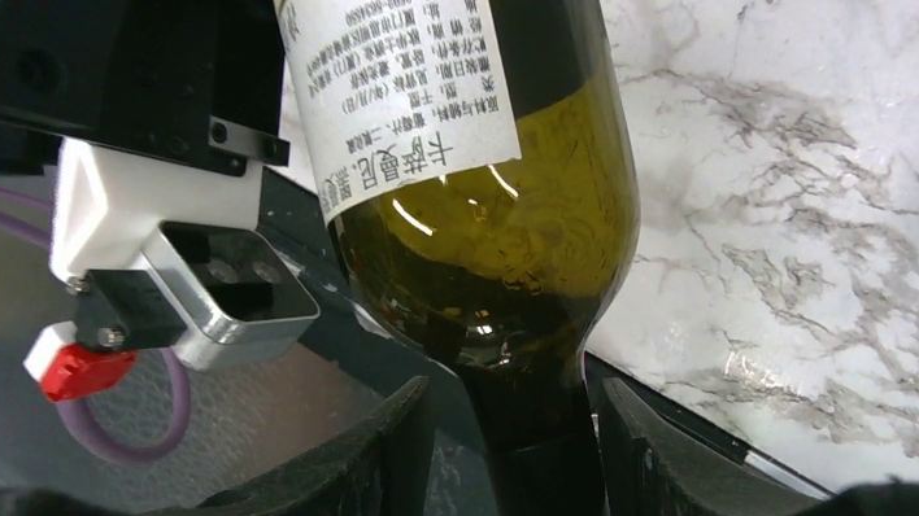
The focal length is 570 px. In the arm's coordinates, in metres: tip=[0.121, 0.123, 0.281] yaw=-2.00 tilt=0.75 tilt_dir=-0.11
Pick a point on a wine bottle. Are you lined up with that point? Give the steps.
Wine bottle: pixel (469, 148)
Going straight down, the gripper lands at: (519, 386)
Error right in the image ≈ 0.003 m
Error up in the image ≈ 0.058 m
Image right, in the arm's axes = (cos(yaw), sin(yaw)) = (cos(-2.00), sin(-2.00)) = (-0.416, -0.909)
Image up, in the arm's axes = (-sin(yaw), cos(yaw)) = (0.909, -0.416)
Move = error right × image right + error up × image up = 0.003 × (-0.416, -0.909) + 0.058 × (0.909, -0.416) = (0.051, -0.027) m
New position = tip + move = (0.121, 0.123) + (0.051, -0.027) = (0.172, 0.096) m
Distance to move = √(0.051² + (-0.027)²) = 0.058 m
Lined up (within 0.02 m)? 0.058 ≥ 0.02, so no
